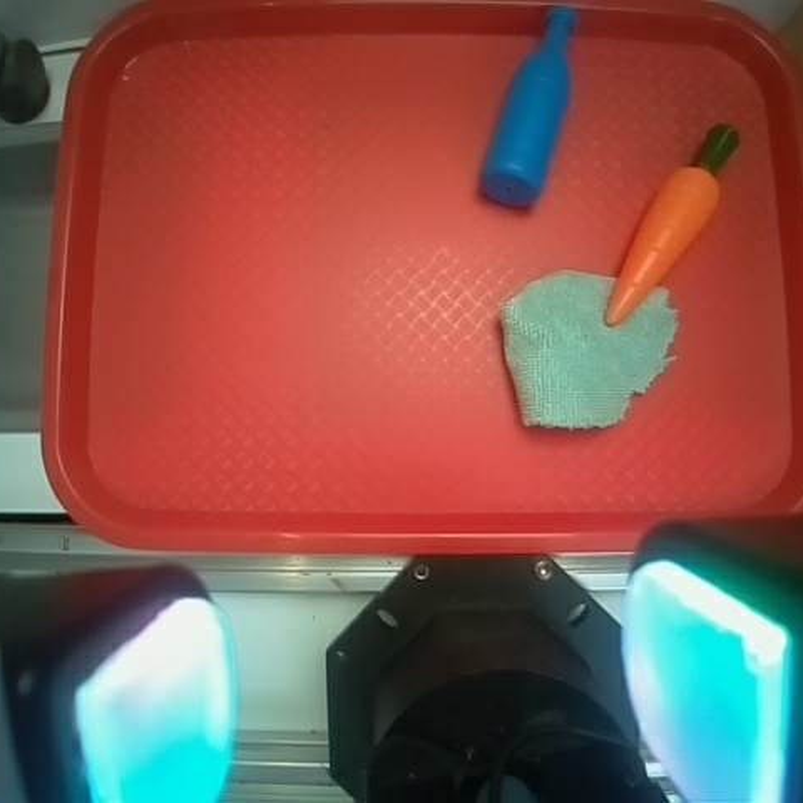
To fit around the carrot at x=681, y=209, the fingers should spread 2.8 centimeters.
